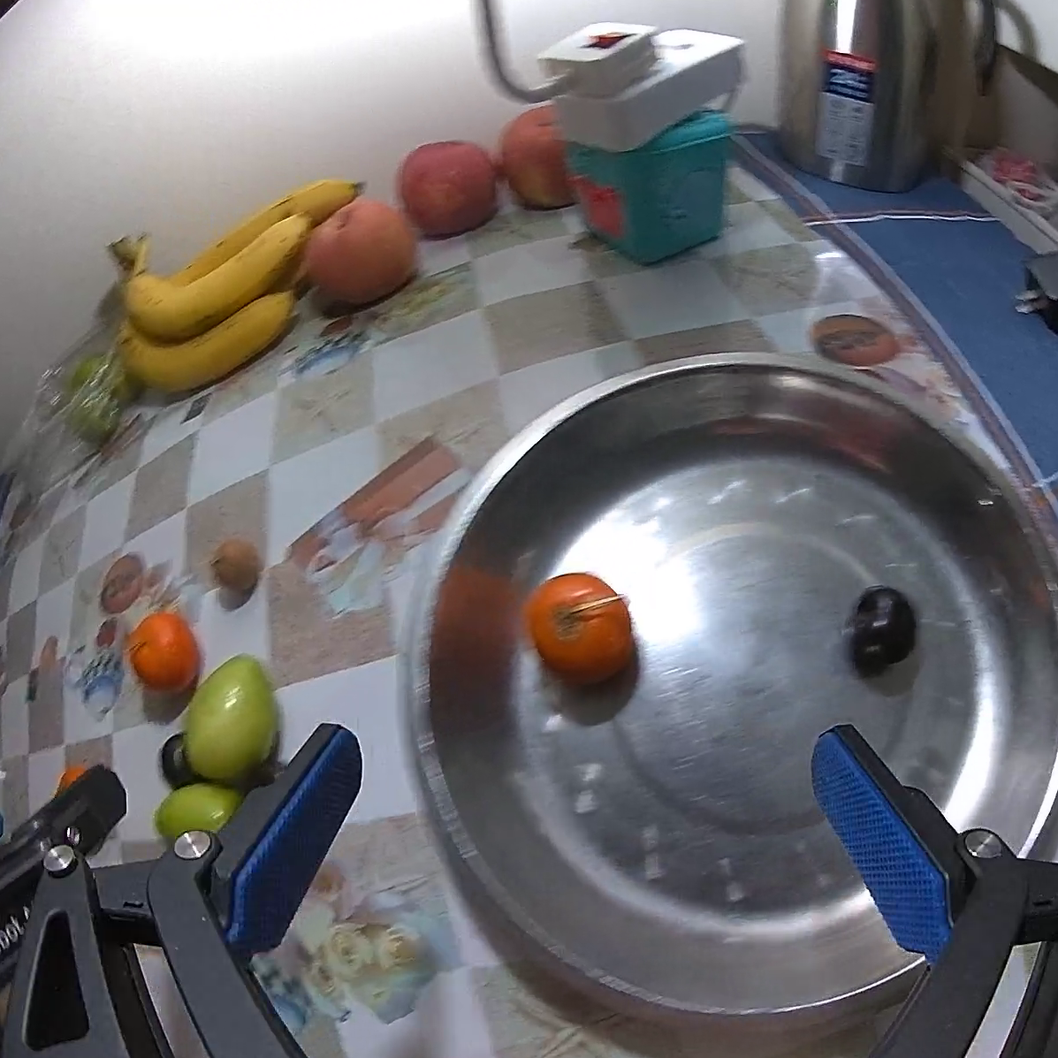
Check this for me: is the small orange @ x=577, y=620 wider than 7.7 cm? (Y/N) -> N
The location of the small orange @ x=577, y=620: how do I move the steel bowl @ x=641, y=823 there, using the camera's left/right, up/down and forward/back? -> 2.1 cm to the left / 6.9 cm up / 0.1 cm back
vertically in the picture, does the teal box @ x=651, y=201 go down or up to reach the steel bowl @ x=641, y=823? -> down
